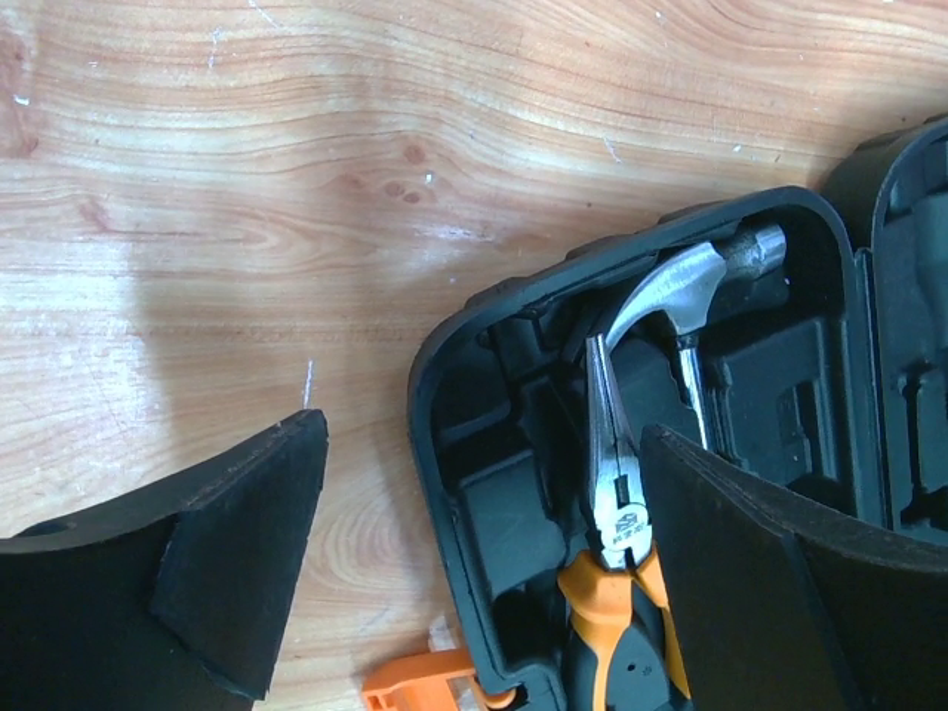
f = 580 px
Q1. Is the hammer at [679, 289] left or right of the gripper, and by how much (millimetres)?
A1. Right 55 millimetres

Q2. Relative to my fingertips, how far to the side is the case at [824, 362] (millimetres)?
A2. Right 110 millimetres

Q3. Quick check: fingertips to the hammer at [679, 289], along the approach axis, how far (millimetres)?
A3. 39 millimetres

